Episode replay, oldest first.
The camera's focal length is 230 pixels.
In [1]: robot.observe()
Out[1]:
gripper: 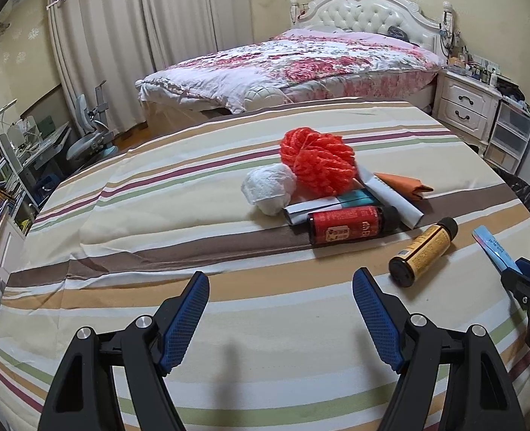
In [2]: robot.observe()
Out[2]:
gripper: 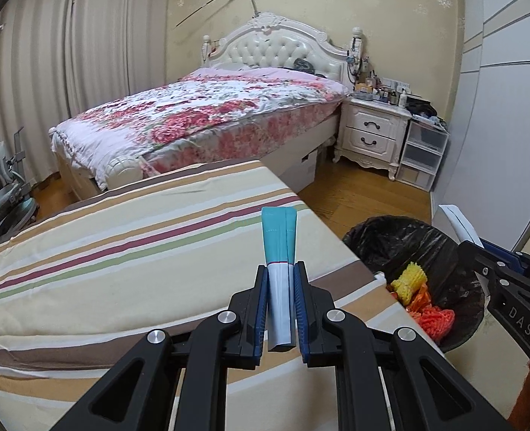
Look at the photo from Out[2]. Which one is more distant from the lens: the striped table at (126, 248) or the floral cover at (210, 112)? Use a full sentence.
Between the striped table at (126, 248) and the floral cover at (210, 112), the more distant from the lens is the floral cover.
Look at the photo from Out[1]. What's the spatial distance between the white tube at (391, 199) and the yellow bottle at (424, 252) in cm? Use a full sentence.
The vector from the white tube at (391, 199) to the yellow bottle at (424, 252) has a length of 5.8 cm.
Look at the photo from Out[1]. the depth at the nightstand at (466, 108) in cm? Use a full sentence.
Relative to the camera, the nightstand at (466, 108) sits at a depth of 107.2 cm.
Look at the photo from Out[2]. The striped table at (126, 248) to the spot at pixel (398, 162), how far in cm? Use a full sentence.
Taking depth into account, the striped table at (126, 248) and the spot at pixel (398, 162) are 185.4 cm apart.
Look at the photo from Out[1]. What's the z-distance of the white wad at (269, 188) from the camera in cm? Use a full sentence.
The camera is separated from the white wad at (269, 188) by 18.2 cm.
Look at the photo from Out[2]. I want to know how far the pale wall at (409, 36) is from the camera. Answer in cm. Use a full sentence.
Seen from the camera, the pale wall at (409, 36) lies at a depth of 123.6 cm.
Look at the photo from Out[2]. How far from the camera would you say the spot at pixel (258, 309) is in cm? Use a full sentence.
The range from the camera to the spot at pixel (258, 309) is 8.6 cm.
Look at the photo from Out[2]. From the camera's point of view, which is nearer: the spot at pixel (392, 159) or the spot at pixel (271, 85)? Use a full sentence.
Between the spot at pixel (392, 159) and the spot at pixel (271, 85), the lens is nearest to the spot at pixel (271, 85).
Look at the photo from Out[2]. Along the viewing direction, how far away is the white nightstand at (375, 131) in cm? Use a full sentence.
The distance between the lens and the white nightstand at (375, 131) is 152.3 cm.
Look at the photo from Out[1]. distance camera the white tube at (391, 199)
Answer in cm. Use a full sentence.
The depth of the white tube at (391, 199) is 17.1 cm.
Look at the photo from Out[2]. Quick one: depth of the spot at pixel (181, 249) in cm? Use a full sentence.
In camera coordinates, the spot at pixel (181, 249) has a depth of 24.3 cm.
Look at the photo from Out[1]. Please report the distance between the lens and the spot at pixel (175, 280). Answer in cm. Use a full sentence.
The range from the camera to the spot at pixel (175, 280) is 17.0 cm.
